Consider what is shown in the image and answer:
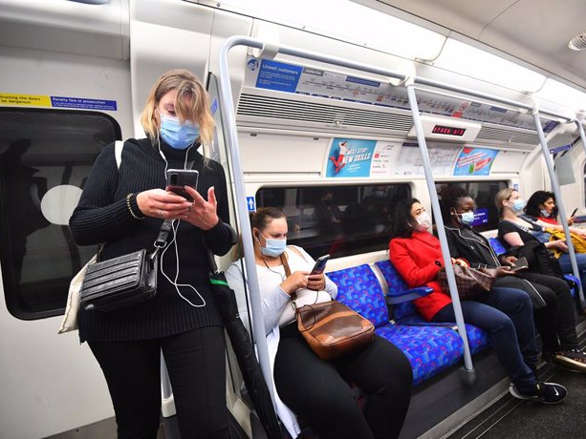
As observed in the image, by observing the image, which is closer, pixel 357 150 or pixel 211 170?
pixel 211 170

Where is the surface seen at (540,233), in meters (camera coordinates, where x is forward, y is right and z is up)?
(3.72, 3.21, -0.18)

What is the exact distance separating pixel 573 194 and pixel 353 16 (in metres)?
6.11

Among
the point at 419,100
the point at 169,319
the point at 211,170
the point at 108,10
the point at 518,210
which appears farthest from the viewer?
the point at 518,210

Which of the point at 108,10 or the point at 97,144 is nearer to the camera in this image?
the point at 108,10

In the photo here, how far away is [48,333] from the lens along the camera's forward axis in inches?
80.7

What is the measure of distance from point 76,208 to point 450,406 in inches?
98.4

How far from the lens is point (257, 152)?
2.58 m

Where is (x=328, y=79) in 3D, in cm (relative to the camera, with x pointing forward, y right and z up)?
(245, 30, 116)

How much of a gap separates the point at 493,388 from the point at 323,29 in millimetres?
3062

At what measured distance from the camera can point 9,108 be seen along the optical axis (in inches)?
77.4

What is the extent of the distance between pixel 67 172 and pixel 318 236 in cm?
207

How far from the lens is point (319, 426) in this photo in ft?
4.45

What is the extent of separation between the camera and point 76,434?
211 centimetres

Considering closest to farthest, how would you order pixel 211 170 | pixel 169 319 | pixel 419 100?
pixel 169 319 < pixel 211 170 < pixel 419 100

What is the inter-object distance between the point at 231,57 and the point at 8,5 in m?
1.18

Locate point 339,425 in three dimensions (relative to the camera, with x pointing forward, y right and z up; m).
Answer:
(1.34, 0.21, -0.93)

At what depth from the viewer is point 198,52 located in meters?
2.04

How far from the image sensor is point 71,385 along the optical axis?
2.10 meters

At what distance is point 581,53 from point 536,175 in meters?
2.54

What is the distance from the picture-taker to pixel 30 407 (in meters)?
2.00

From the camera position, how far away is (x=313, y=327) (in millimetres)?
1654
